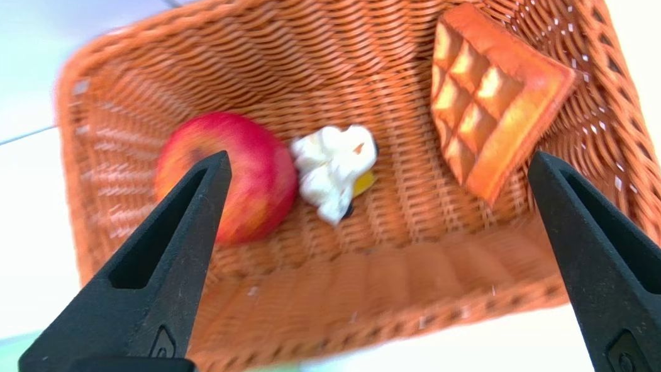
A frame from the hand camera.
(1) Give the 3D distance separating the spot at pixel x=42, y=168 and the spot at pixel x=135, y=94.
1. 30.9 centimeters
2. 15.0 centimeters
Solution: 2.
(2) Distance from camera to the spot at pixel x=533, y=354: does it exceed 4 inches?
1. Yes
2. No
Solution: 1.
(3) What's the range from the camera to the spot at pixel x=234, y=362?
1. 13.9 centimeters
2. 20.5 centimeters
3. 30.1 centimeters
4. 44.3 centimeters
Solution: 2.
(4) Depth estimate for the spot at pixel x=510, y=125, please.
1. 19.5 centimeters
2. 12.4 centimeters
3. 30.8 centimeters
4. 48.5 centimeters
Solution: 1.
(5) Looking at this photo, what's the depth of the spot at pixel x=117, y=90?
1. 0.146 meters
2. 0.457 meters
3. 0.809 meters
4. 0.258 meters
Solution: 4.
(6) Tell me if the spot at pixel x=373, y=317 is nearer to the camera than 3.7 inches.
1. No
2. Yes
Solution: 1.
